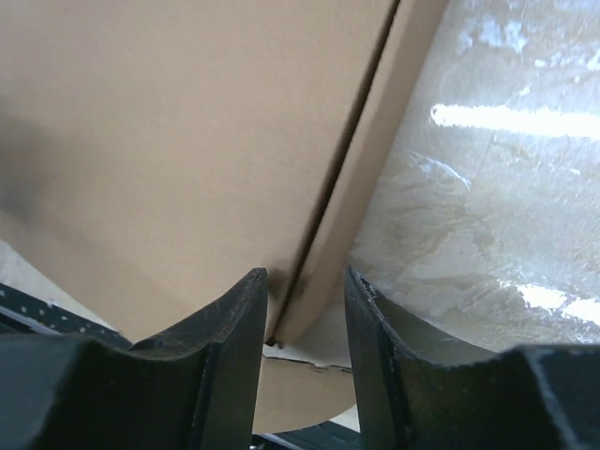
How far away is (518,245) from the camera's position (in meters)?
0.175

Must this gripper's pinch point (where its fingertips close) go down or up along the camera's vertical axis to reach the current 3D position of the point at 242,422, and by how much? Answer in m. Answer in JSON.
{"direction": "down", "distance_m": 0.031}

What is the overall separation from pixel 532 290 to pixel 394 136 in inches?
3.96

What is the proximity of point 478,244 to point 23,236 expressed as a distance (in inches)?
10.77

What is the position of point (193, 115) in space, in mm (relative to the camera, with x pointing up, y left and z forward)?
(52, 52, 166)

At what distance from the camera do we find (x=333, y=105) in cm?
13.9

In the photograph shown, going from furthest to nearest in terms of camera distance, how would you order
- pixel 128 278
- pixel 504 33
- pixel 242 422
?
pixel 128 278, pixel 504 33, pixel 242 422

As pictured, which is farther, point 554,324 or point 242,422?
point 554,324

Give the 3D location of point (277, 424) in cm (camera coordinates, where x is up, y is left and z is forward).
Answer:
(-9.8, 1.6, 18.6)

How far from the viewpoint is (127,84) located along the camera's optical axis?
181 millimetres

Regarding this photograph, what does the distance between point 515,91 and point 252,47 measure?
120mm

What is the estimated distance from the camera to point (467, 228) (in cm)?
18.3

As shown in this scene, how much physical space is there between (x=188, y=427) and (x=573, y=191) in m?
0.179

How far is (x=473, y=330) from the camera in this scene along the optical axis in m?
0.188

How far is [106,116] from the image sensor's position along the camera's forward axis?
7.45 inches

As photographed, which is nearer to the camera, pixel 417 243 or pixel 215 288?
pixel 215 288

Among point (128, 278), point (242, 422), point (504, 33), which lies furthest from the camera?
point (128, 278)

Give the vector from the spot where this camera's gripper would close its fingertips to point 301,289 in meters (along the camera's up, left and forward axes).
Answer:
(-0.007, 0.001, 0.009)

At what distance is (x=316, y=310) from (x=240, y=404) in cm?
10.1

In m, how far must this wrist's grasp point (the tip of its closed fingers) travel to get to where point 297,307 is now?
0.020

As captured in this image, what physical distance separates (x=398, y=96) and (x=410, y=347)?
123 mm

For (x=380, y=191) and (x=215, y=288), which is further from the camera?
(x=380, y=191)

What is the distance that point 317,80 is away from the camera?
140 millimetres

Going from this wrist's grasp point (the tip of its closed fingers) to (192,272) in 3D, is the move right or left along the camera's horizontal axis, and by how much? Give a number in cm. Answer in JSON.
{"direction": "left", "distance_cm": 5.3}

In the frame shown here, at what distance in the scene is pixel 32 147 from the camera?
0.218m

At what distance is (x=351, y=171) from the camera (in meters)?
0.143

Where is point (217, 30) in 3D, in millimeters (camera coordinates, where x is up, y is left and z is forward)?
(86, 39, 156)
